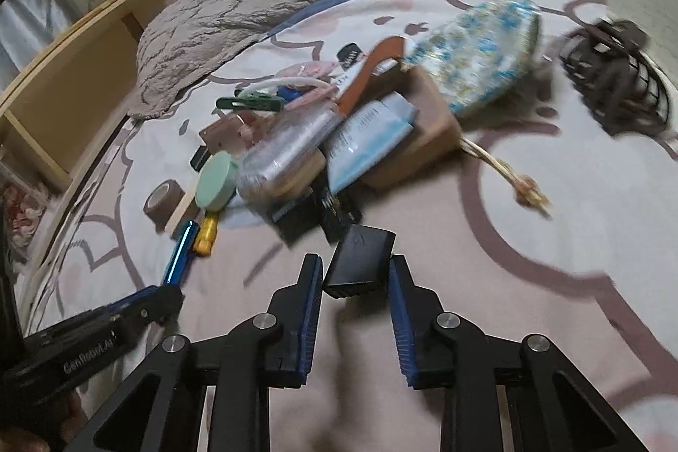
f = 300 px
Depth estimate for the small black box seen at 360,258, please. 0.107 meters
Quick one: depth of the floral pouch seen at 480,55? 0.166 meters
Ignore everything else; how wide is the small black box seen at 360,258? 0.021 meters
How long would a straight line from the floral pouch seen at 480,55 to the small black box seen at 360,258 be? 0.145 meters
